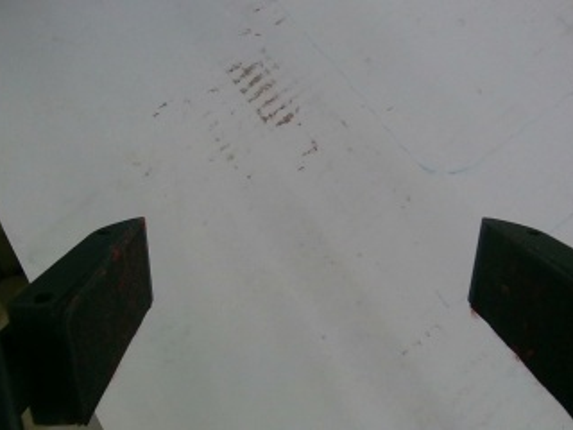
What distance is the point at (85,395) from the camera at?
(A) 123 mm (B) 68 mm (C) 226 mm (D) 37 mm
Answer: (B) 68 mm
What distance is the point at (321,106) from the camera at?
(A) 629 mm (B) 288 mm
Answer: (B) 288 mm
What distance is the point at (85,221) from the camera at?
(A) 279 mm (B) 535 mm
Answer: (A) 279 mm
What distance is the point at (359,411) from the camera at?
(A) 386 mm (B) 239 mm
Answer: (B) 239 mm
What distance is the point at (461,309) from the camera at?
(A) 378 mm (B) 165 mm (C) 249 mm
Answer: (C) 249 mm
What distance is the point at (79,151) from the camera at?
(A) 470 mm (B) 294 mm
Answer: (B) 294 mm
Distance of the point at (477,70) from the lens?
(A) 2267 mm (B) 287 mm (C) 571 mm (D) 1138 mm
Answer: (B) 287 mm
